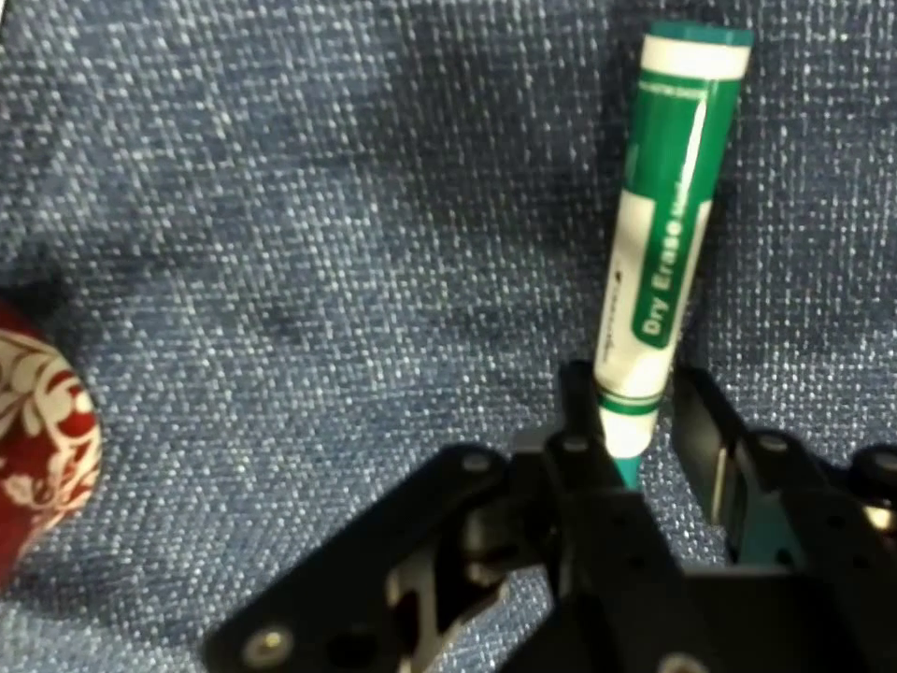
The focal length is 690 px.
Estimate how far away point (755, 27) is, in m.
0.139
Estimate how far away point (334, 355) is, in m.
0.170
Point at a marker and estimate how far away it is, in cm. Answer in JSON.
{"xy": [694, 54], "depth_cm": 11.5}
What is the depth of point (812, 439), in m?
0.188
